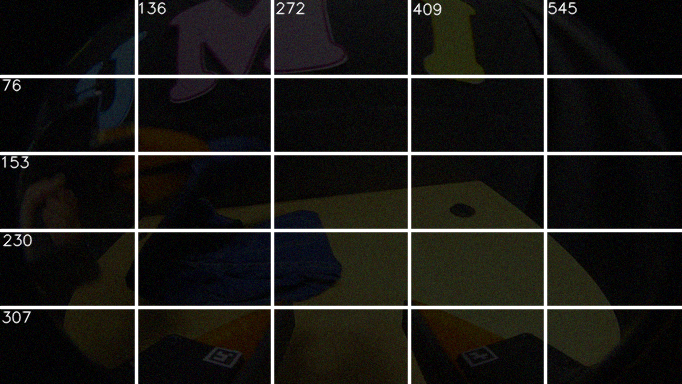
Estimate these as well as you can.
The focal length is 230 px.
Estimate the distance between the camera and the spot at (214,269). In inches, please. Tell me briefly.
11.1 in from the camera.
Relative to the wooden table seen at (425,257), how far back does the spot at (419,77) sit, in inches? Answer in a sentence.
It's 2.4 in deeper.
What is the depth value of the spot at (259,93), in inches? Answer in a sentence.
It's 14.0 in away.
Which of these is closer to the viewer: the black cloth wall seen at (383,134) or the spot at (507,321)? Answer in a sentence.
It's the spot at (507,321).
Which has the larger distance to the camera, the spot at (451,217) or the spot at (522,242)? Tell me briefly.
Probably the spot at (451,217).
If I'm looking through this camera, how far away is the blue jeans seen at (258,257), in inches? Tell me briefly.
11.5 in from the camera.
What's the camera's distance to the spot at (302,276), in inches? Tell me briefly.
10.1 in.
